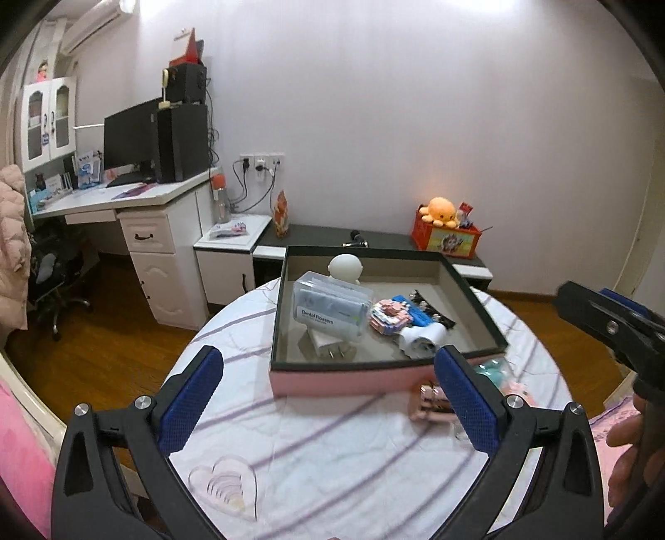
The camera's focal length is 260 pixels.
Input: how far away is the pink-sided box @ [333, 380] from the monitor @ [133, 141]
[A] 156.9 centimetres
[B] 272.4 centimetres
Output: A
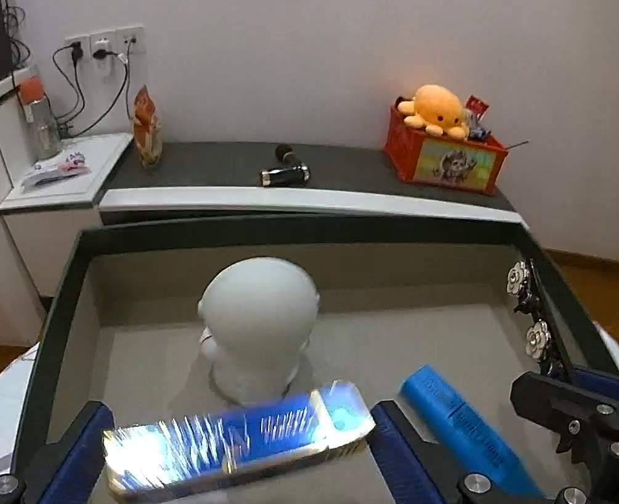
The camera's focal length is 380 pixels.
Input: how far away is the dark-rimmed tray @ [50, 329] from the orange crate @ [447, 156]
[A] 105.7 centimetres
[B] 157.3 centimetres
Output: A
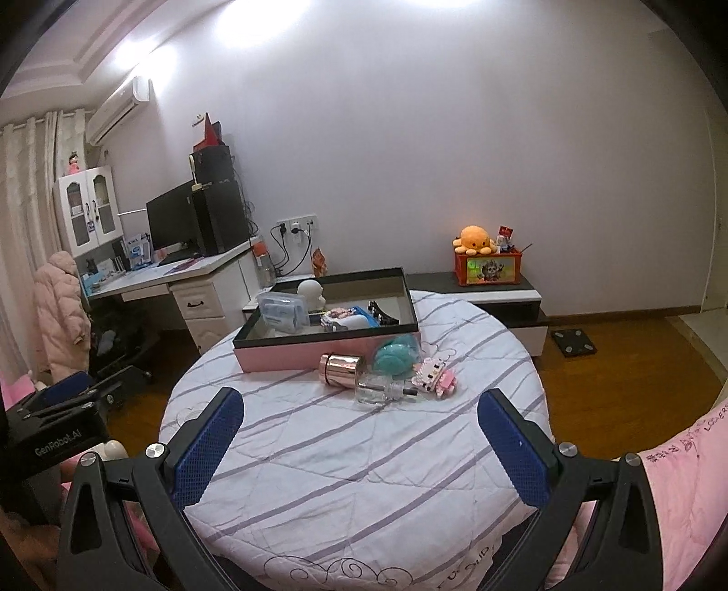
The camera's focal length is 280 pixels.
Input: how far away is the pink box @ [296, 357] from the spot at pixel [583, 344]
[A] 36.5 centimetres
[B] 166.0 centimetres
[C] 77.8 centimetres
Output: B
